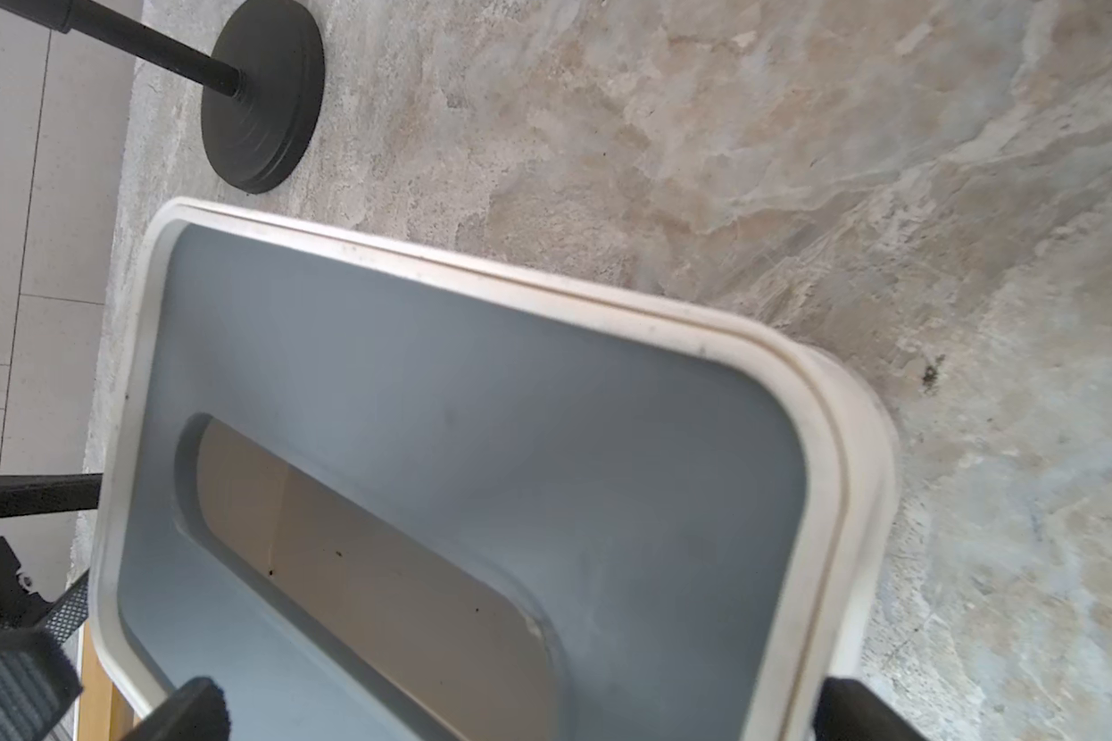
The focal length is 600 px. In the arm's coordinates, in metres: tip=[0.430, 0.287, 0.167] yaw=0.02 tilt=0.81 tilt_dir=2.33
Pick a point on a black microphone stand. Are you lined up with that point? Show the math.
Black microphone stand: at (263, 70)
Spot straight below the gripper: (760, 551)
Gap right in the image ≈ -0.289 m
Gap up in the image ≈ 0.251 m
Image right, in the arm's axes = (cos(yaw), sin(yaw)) = (cos(0.02), sin(0.02)) = (1.000, 0.020)
Image up, in the arm's axes = (-sin(yaw), cos(yaw)) = (-0.020, 1.000)
Move = gap right × image right + gap up × image up = -0.289 × (1.000, 0.020) + 0.251 × (-0.020, 1.000) = (-0.294, 0.245) m
Target = tip + move = (0.430, 0.287) + (-0.294, 0.245) = (0.136, 0.532) m
Distance to move = √((-0.294)² + 0.245²) = 0.383 m
Lined up (within 0.02 m)? 0.383 ≥ 0.02, so no
